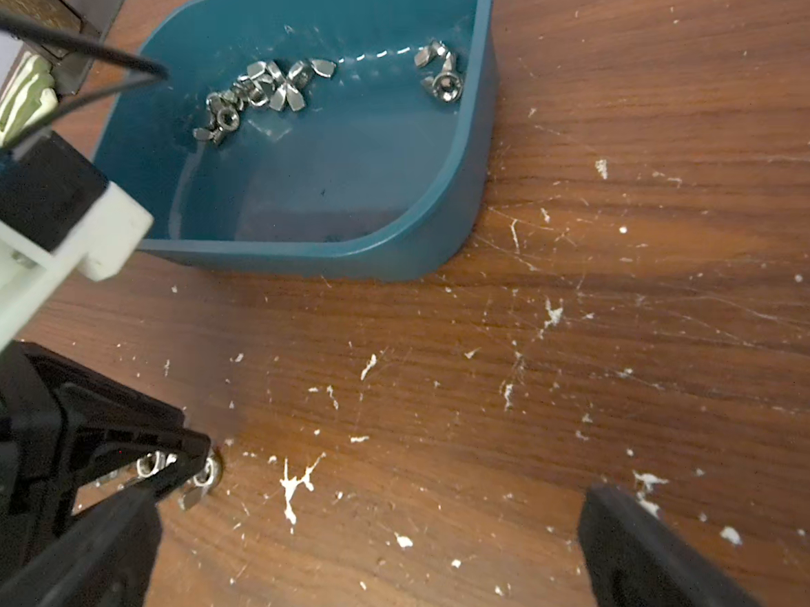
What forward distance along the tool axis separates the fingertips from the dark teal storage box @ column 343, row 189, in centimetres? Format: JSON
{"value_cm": 19.9}

